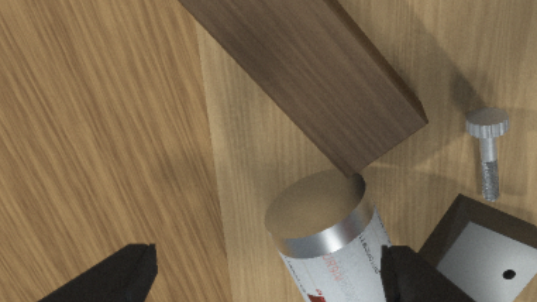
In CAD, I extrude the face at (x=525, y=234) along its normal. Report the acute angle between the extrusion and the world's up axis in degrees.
About 90 deg

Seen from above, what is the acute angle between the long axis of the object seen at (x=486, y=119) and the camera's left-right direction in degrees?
About 77 deg

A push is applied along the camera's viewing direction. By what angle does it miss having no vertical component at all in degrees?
About 61 deg

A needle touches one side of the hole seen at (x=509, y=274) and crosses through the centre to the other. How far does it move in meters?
About 0.008 m

